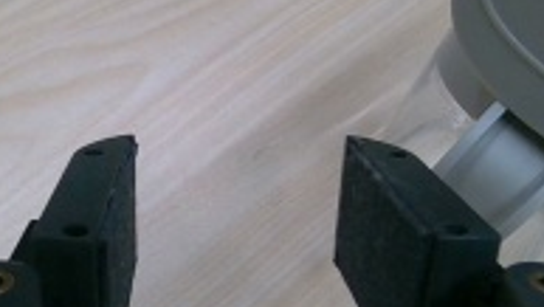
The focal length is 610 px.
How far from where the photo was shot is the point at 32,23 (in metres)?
0.244

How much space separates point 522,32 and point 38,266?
10.5 centimetres

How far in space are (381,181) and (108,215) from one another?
0.043 meters

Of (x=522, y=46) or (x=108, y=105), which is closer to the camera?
(x=522, y=46)

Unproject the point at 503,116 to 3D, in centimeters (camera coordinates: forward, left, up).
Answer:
(14.5, -5.1, 0.8)

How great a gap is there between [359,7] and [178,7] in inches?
3.38

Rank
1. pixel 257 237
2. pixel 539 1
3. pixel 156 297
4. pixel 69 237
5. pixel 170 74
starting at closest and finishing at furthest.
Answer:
pixel 69 237
pixel 539 1
pixel 156 297
pixel 257 237
pixel 170 74

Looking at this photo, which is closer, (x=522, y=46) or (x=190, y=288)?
(x=522, y=46)

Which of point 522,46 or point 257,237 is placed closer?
point 522,46

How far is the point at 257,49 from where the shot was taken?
0.871ft

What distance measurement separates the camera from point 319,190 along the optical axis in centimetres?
23.1

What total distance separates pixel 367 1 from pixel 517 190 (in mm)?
176

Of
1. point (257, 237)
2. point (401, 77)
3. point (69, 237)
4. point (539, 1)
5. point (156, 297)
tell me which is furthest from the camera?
point (401, 77)

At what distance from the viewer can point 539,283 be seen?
0.080 m

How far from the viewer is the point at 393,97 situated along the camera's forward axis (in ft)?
0.881

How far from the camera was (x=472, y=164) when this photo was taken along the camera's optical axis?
0.484ft

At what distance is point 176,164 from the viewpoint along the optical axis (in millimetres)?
222

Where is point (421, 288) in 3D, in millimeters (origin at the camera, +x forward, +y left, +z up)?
(84, -20, -18)

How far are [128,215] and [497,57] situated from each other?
8.5 centimetres

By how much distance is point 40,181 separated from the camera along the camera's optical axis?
0.670 ft

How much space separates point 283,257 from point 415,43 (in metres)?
0.132

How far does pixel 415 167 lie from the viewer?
0.104 m

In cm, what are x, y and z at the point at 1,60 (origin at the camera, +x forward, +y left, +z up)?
(23.0, 10.5, 3.6)
